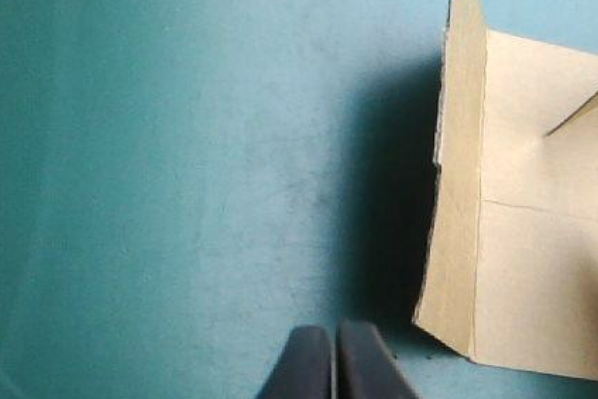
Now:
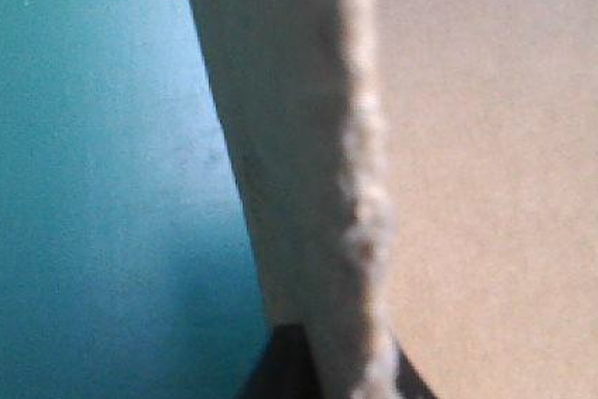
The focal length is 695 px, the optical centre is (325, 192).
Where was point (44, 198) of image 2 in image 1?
[172, 230]
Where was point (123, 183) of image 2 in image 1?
[246, 227]
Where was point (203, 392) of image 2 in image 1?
out of view
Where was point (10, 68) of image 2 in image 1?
[157, 102]
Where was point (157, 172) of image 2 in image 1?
[278, 221]
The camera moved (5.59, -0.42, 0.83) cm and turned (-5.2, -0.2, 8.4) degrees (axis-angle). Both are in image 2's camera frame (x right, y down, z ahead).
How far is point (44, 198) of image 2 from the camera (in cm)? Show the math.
Match in image 1: (172, 230)
Lens distortion: small
With the camera's turn undone = (172, 230) rotated by (5.2, 0.2, -8.4) degrees = (177, 189)
Disparity in x = 177 - 44 = 133 px
Pixels from centre = 177 - 325 = -148 px
Depth = (focal length * move right - pixels from centre * move ahead) / disparity = (695 * 5.59 - (-148) * 0.83) / 133 = (3885.05 - (-122.84)) / 133 = 4007.89 / 133 = 30.1 cm
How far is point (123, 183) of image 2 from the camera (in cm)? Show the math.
Match in image 1: (246, 227)
Lens distortion: small
With the camera's turn undone = (246, 227) rotated by (5.2, 0.2, -8.4) degrees = (250, 175)
Disparity in x = 250 - 123 = 127 px
Pixels from centre = 250 - 325 = -75 px
Depth = (focal length * move right - pixels from centre * move ahead) / disparity = (695 * 5.59 - (-75) * 0.83) / 127 = (3885.05 - (-62.25)) / 127 = 3947.3 / 127 = 31.1 cm
